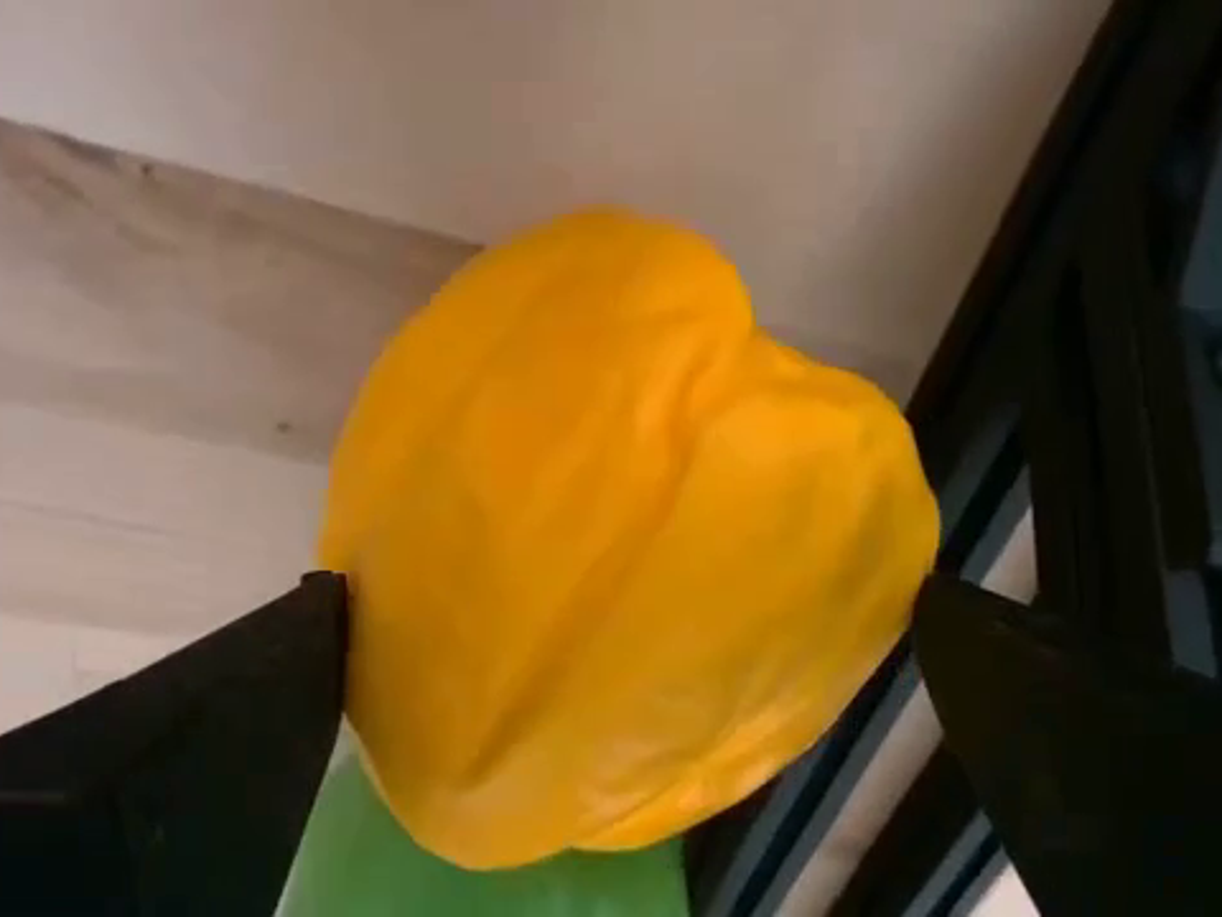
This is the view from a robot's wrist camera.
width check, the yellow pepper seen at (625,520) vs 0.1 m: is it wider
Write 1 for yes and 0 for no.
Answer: 0
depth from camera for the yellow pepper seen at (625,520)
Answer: 92 mm.
